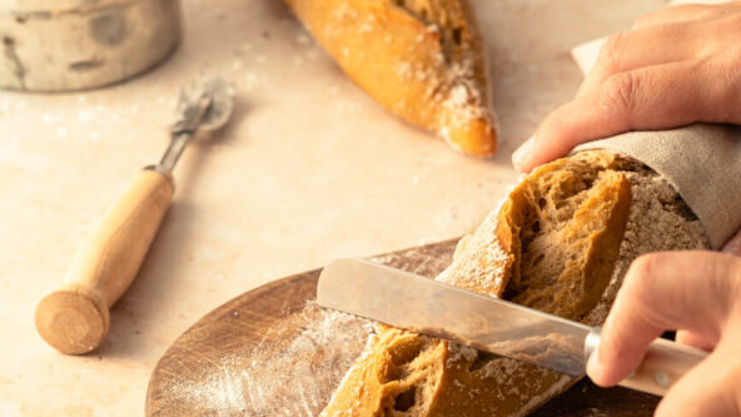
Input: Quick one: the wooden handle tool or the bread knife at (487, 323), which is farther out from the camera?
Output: the wooden handle tool
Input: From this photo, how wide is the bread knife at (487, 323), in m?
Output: 0.020 m
